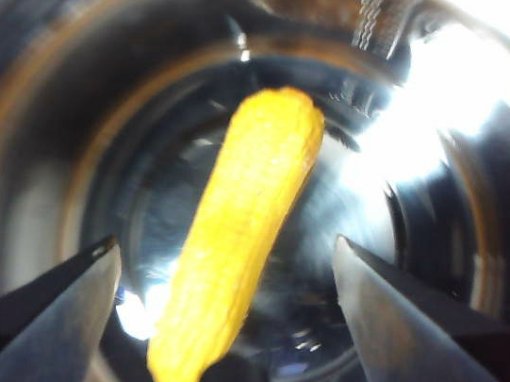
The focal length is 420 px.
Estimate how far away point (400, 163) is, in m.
0.19
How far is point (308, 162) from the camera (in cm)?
17.7
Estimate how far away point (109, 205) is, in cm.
21.1
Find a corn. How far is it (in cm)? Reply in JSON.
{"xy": [267, 157], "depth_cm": 16.9}
